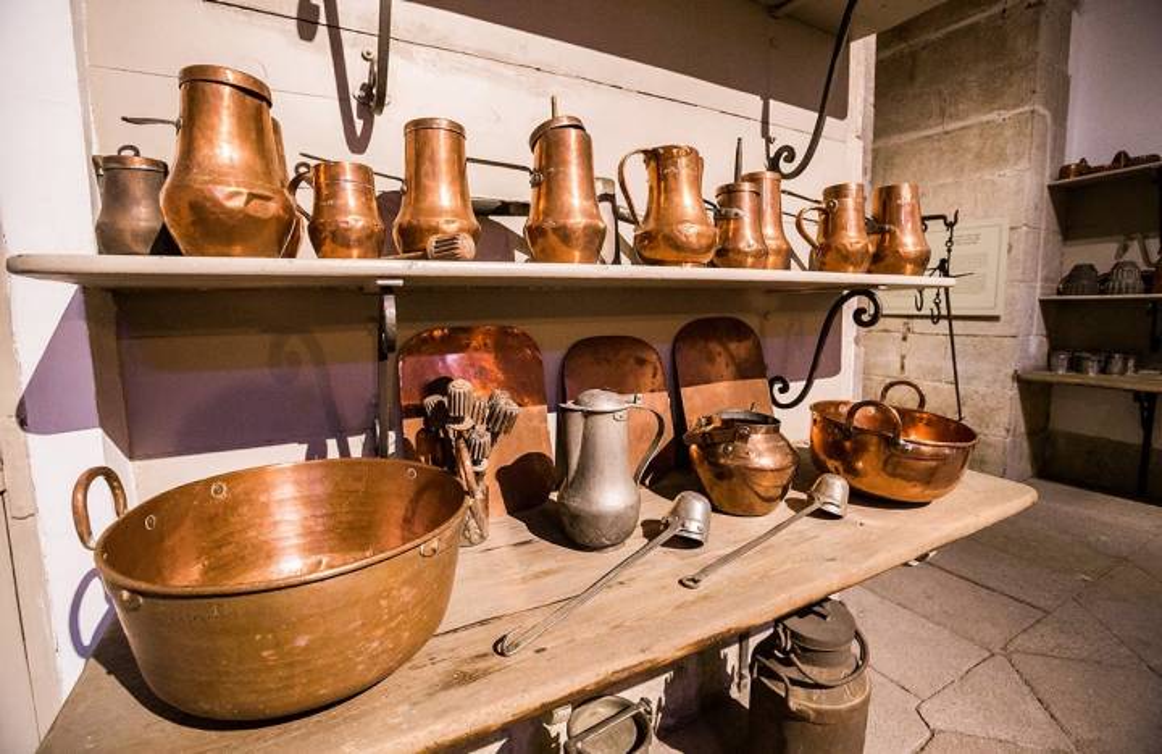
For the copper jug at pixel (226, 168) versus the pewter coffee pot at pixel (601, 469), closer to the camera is the copper jug.
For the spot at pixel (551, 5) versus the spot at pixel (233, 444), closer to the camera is the spot at pixel (233, 444).
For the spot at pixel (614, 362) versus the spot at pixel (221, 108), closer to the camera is the spot at pixel (221, 108).
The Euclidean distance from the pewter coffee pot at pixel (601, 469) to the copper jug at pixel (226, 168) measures 696 millimeters.
